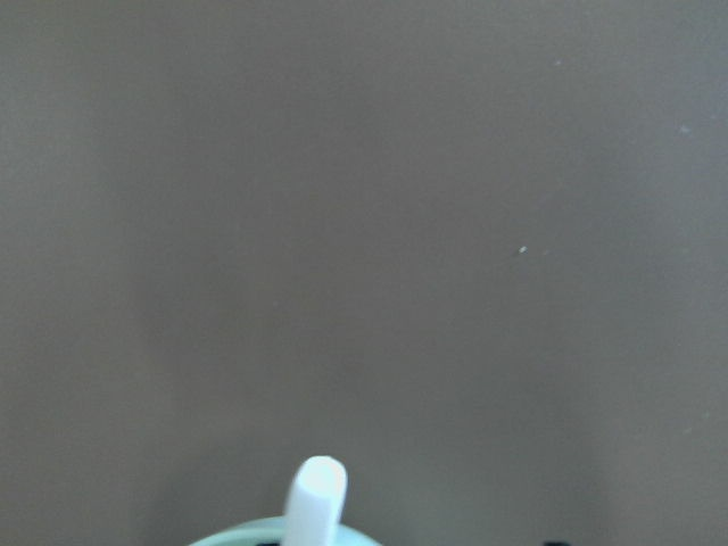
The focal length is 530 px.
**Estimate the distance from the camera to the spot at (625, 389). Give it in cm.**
20.7 cm.

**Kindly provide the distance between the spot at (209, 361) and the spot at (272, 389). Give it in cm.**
3.4 cm.

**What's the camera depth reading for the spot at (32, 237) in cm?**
27.8 cm.

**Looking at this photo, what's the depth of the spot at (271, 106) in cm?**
24.8 cm.

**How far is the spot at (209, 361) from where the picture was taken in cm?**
25.0 cm.

